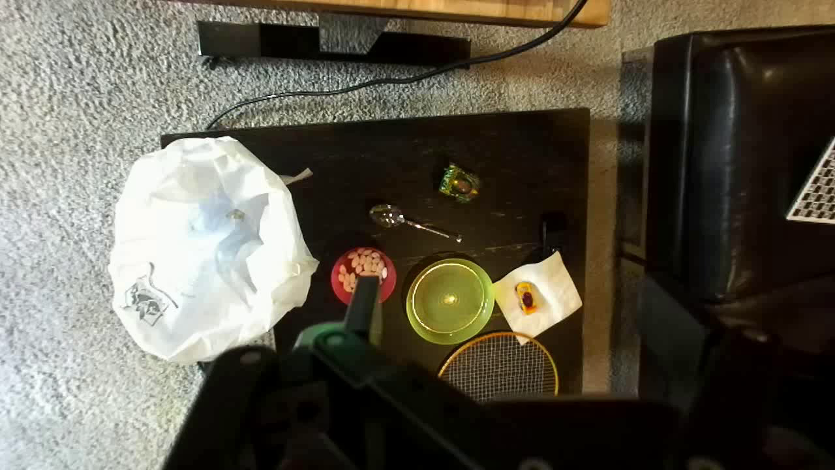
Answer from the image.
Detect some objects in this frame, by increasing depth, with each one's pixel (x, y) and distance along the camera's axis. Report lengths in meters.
- white trash bag: [210, 252], 0.626 m
- metal spoon: [385, 215], 0.913 m
- green snack wrapper: [460, 184], 0.918 m
- green bowl: [450, 301], 0.983 m
- black leather couch: [740, 119], 1.010 m
- white napkin: [556, 296], 1.012 m
- yellow racket: [500, 365], 1.035 m

